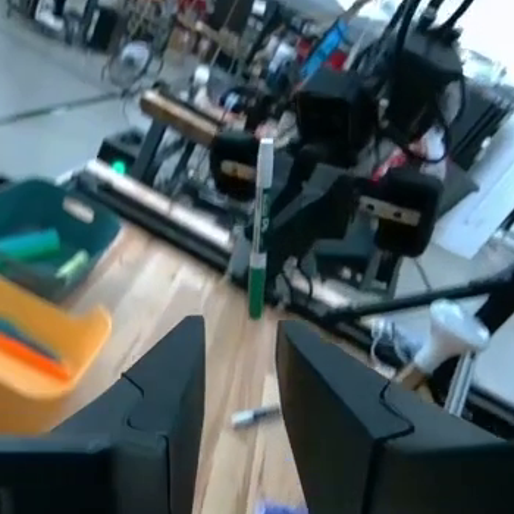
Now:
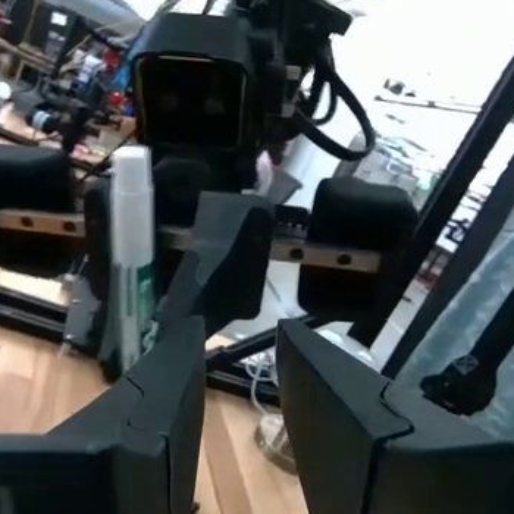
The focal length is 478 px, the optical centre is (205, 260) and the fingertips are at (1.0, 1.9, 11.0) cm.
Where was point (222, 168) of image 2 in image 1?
[337, 153]
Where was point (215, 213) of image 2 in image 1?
[320, 175]
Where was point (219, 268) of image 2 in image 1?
[314, 202]
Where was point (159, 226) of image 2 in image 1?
[296, 180]
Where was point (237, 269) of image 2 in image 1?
[328, 207]
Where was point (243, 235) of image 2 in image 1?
[333, 189]
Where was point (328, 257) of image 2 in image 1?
[388, 212]
